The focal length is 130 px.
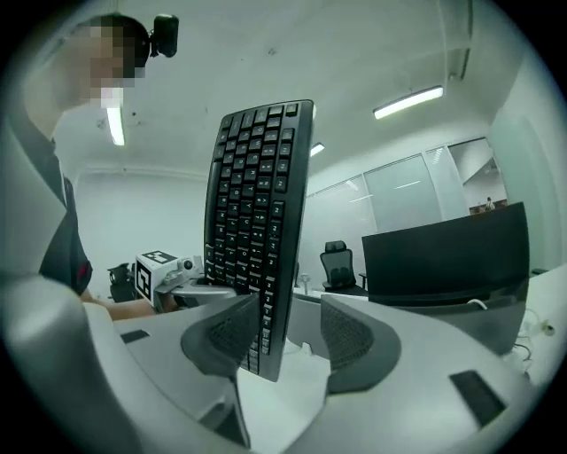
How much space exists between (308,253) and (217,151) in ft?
7.480

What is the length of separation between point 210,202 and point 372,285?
0.569 metres

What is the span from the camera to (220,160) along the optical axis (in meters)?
0.139

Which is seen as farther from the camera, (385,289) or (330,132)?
(330,132)

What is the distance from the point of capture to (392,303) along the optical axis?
1.218 feet

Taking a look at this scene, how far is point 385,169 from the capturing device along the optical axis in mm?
1463

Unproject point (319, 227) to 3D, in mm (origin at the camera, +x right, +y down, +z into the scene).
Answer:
(560, -27, 2203)

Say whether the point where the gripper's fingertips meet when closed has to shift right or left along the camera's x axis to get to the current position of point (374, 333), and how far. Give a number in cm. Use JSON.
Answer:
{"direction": "right", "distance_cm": 4.2}

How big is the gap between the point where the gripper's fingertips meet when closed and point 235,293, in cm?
6.0

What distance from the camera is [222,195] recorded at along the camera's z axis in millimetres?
144

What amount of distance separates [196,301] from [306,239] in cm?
228.7

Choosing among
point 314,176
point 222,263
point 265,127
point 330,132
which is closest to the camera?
point 265,127

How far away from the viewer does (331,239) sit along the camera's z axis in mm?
2016

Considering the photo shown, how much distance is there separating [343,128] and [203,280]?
7.564 feet

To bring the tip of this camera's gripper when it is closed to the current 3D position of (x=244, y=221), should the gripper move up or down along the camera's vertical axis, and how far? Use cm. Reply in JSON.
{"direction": "up", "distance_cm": 6.1}

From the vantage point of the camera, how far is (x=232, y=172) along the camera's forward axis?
0.139 m

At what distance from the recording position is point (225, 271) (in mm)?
148

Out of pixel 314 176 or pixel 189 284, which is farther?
pixel 314 176

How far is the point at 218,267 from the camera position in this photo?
0.492ft

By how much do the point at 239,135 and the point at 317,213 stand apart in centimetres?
222.8

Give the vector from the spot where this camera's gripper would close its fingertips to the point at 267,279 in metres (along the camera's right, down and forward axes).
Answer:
(-0.012, 0.000, 0.026)

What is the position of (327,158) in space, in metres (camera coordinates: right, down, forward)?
(0.745, -1.281, 2.189)

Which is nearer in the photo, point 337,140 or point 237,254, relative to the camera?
point 237,254

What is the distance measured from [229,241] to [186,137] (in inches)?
98.54

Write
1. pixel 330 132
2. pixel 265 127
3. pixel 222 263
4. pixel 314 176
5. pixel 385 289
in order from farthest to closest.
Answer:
pixel 314 176 > pixel 330 132 > pixel 385 289 > pixel 222 263 > pixel 265 127

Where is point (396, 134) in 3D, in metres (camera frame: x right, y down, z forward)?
(1.547, -1.330, 1.309)

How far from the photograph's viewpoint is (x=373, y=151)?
158.0cm
